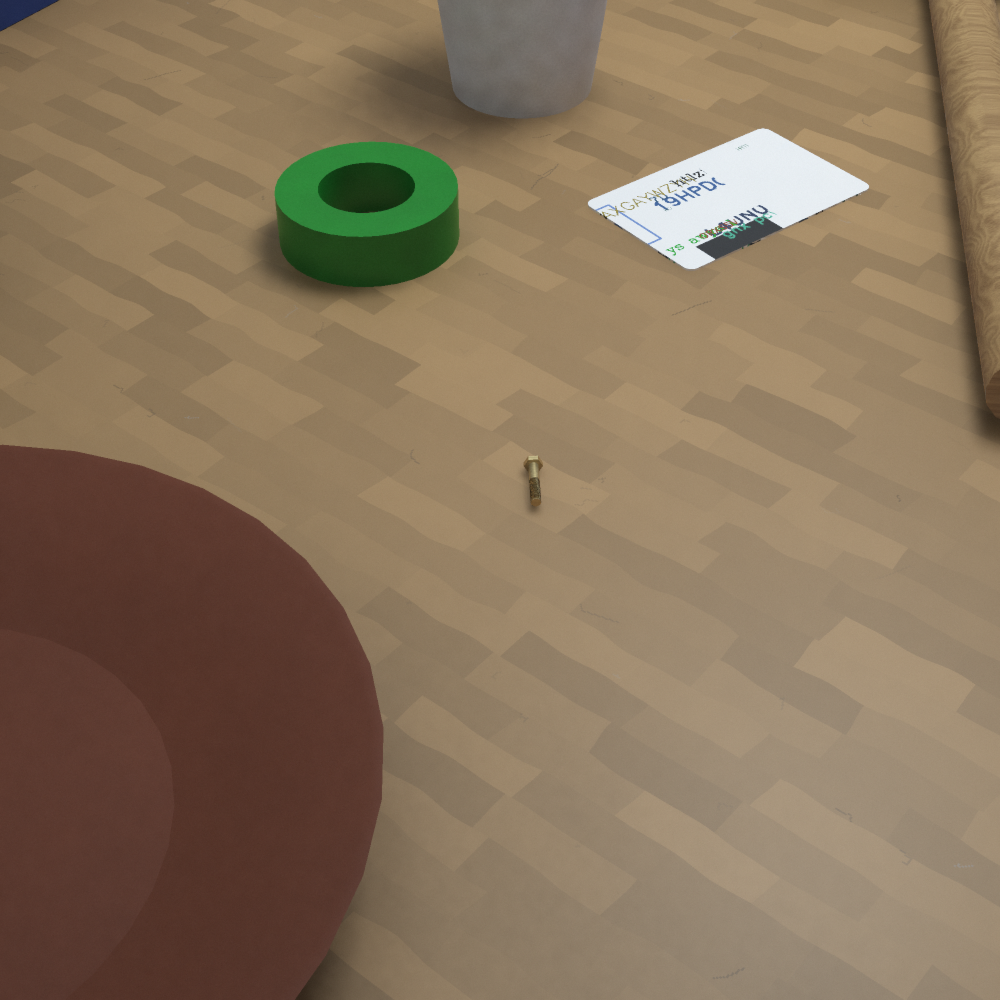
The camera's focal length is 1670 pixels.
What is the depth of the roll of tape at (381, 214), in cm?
53.5
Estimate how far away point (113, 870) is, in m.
0.362
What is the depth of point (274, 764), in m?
0.372
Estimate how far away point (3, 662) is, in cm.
40.9
